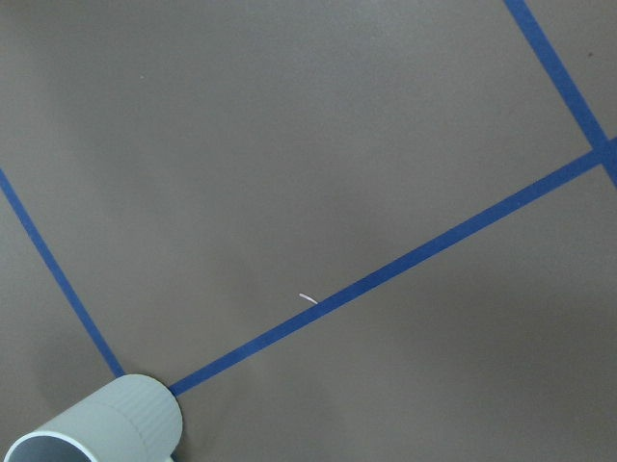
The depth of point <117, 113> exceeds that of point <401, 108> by 4.6 cm.
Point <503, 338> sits 30.3 cm from the camera.
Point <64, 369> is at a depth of 38.5 cm.
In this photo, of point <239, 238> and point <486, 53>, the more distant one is point <239, 238>.
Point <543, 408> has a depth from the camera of 30.2 cm.
